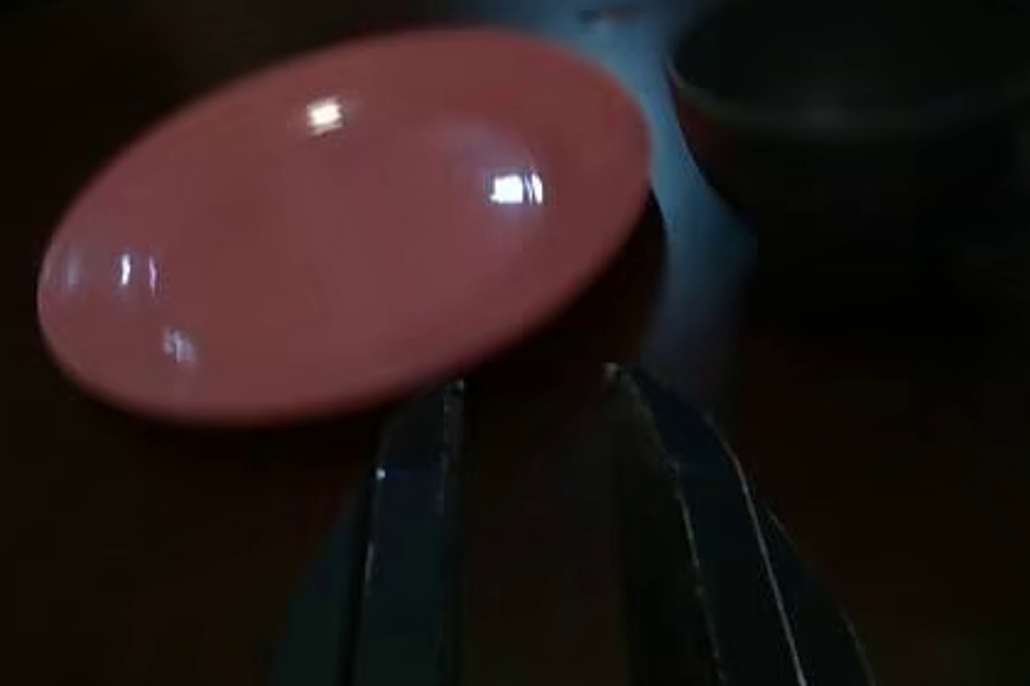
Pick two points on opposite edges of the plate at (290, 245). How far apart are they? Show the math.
Real size ≈ 19.9 cm
Endpoints: (42, 329), (646, 127)
Size in pixels = √((646 - 42)² + (329 - 127)²) = 637 px
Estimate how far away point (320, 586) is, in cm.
7.5
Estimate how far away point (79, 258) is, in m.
0.340
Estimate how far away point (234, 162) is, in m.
0.391
